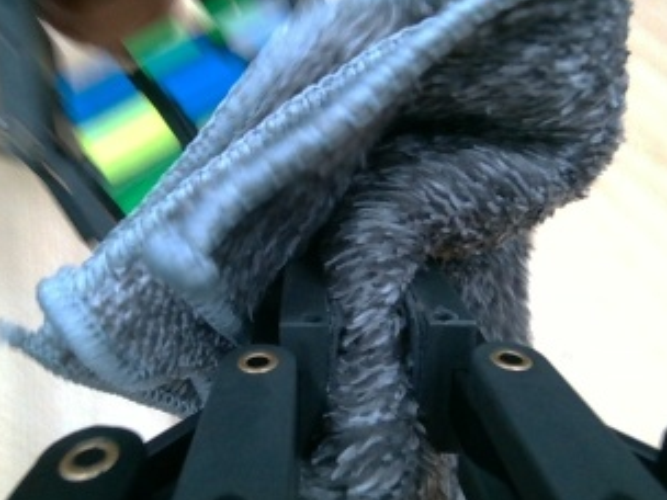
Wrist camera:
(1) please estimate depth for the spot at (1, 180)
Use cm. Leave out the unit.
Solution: 22.7
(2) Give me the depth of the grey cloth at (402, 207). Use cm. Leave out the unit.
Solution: 8.7
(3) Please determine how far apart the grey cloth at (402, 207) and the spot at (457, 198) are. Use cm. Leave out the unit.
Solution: 1.0
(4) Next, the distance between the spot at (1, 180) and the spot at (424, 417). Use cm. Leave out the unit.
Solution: 24.0
